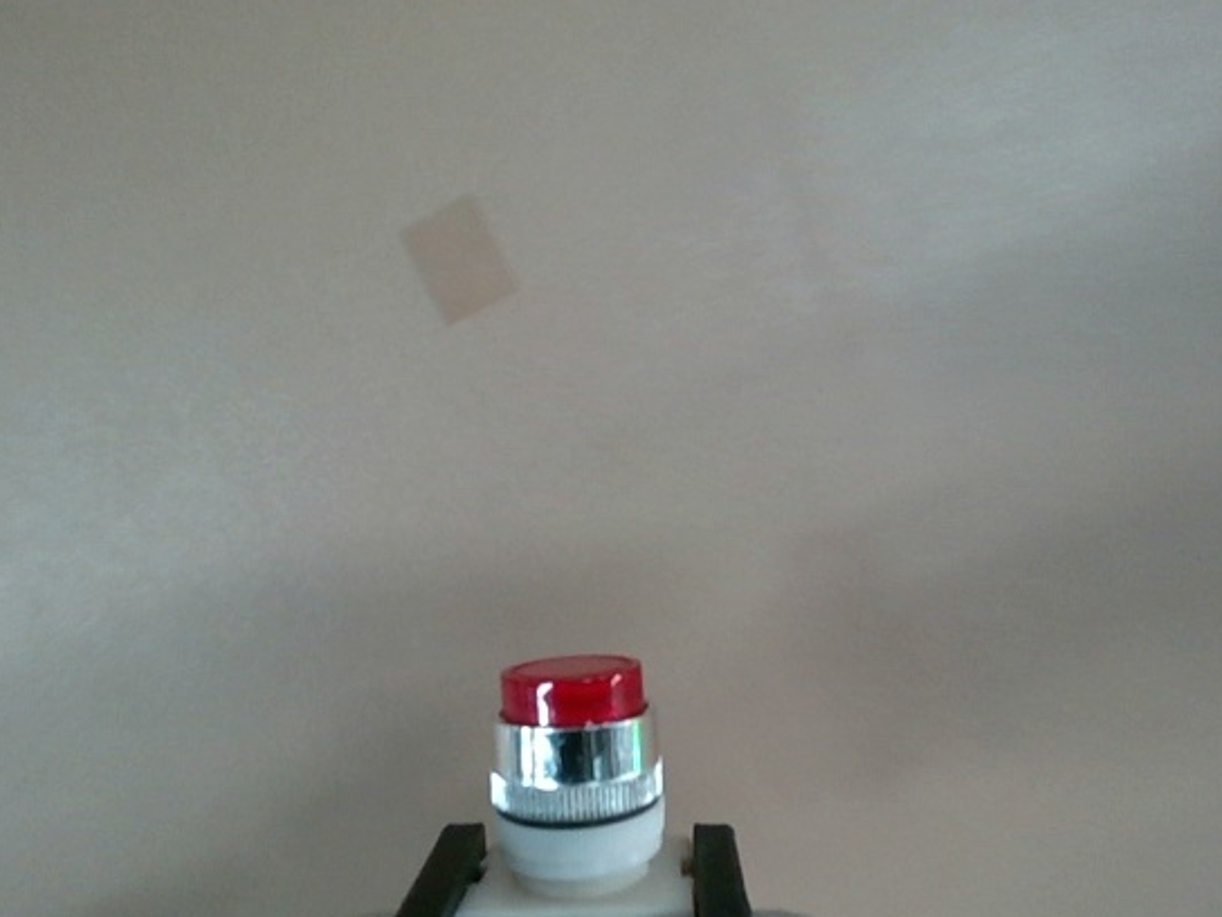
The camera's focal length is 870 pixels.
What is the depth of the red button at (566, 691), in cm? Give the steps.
True size ≈ 2.4 cm
Opposite edges: (504, 697), (641, 686)
Size in the image = √((641 − 504)² + (697 − 686)²) = 137 px
Depth = focal length × true size / size in the image = 870 × 2.4 / 137 = 15.2 cm
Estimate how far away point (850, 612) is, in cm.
25.9
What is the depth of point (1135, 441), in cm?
25.2
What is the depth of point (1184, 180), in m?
0.241
